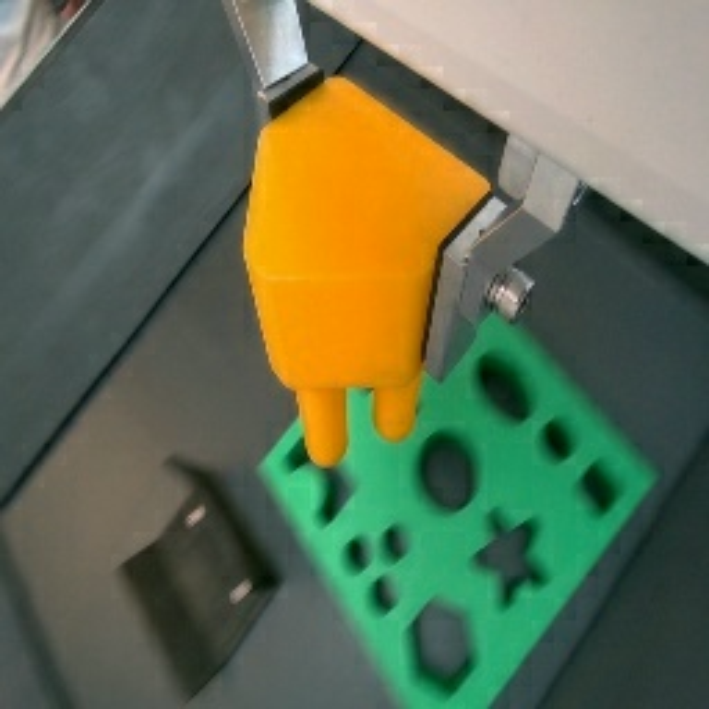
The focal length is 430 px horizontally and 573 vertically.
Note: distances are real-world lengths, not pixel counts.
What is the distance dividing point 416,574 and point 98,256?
0.43 meters

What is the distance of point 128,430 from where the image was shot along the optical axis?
49.3cm

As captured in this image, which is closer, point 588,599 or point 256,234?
point 256,234

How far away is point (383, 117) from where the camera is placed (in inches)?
5.36

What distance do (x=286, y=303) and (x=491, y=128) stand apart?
0.45 meters

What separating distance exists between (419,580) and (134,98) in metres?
0.48

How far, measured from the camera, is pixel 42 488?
1.638 ft

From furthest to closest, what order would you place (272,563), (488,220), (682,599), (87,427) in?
(87,427) → (272,563) → (682,599) → (488,220)

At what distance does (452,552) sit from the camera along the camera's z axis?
13.64 inches

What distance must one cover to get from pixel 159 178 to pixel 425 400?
36.0 centimetres

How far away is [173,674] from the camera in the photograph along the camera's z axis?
1.253 ft

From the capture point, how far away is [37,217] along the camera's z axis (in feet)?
1.53

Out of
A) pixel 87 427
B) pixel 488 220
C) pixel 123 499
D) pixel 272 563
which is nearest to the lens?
pixel 488 220

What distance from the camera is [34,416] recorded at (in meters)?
0.50

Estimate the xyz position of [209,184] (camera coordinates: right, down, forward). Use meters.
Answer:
(-0.165, -0.154, 0.518)

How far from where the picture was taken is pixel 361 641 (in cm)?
39.1

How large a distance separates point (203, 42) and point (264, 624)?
1.566 feet

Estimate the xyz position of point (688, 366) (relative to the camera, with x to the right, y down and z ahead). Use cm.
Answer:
(30.8, 0.8, 38.6)

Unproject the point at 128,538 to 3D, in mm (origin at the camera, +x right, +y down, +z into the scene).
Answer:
(-235, 149, 462)

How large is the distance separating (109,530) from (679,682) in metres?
0.53

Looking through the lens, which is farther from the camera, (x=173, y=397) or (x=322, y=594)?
(x=173, y=397)

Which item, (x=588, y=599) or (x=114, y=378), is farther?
(x=114, y=378)

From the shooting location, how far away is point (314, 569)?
16.30 inches
